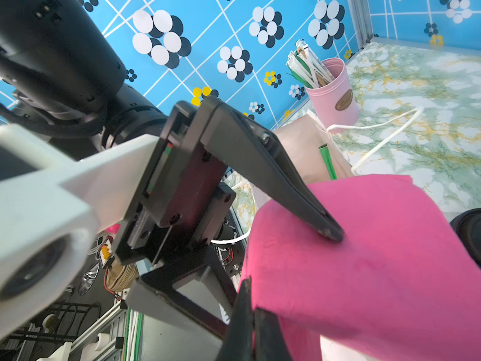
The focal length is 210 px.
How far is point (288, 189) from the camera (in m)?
0.096
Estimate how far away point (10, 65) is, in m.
0.104
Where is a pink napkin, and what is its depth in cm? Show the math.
Position in the image: (414, 272)
Opposite edges: (244, 269), (478, 268)
Size in the image = √((478 - 244)² + (269 - 268)²) = 234 px
Actual size ≈ 9.8 cm
Distance = focal length × actual size / size in the image = 210 × 9.8 / 234 = 8.8 cm
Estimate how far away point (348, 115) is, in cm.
55.9
